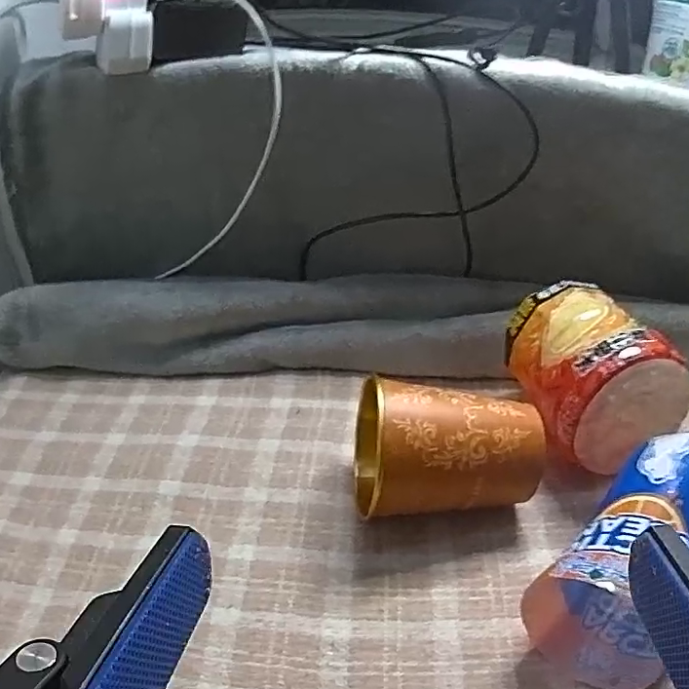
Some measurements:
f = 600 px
Please say whether the red-and-orange container at pixel (592, 375) appears left or right of the orange patterned cup in the photo. right
To reach the blue bottle, does the orange patterned cup need to go left or right, judging by the image? right
Is the orange patterned cup less than 7 cm in width? Reply YES or NO. YES
